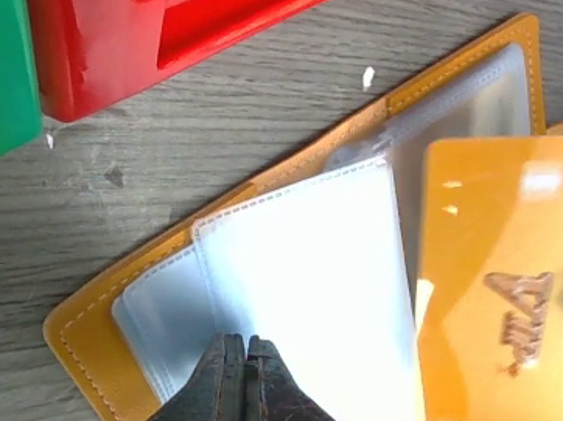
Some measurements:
depth order the spot at x=184, y=131 vs the spot at x=310, y=365 - farther:
spot at x=310, y=365
nearer the camera, the spot at x=117, y=33 or the spot at x=157, y=353:
spot at x=117, y=33
distance from camera to the spot at x=319, y=308 (meters):
0.15
